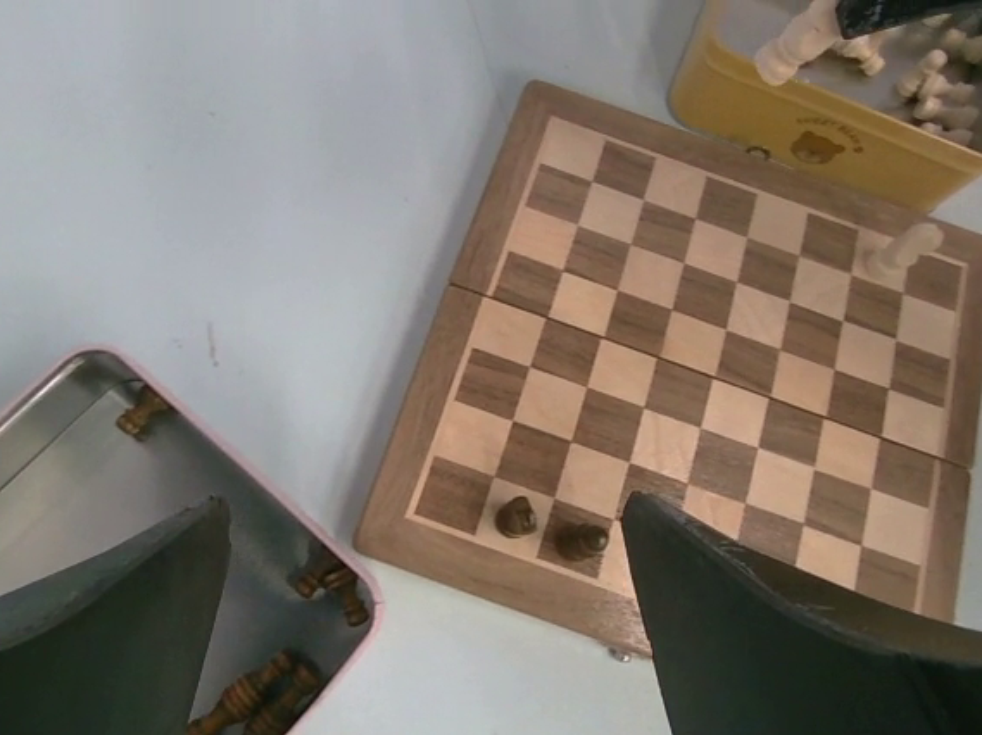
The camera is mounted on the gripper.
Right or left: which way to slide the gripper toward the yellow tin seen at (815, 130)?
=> right
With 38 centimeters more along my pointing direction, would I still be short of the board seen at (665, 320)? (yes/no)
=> No.
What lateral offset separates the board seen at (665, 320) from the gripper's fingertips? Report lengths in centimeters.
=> 12.2 right
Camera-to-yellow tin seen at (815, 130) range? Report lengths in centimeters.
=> 38.1
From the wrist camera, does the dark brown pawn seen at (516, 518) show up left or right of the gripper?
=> right
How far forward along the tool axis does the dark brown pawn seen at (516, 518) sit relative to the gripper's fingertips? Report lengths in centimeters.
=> 6.6
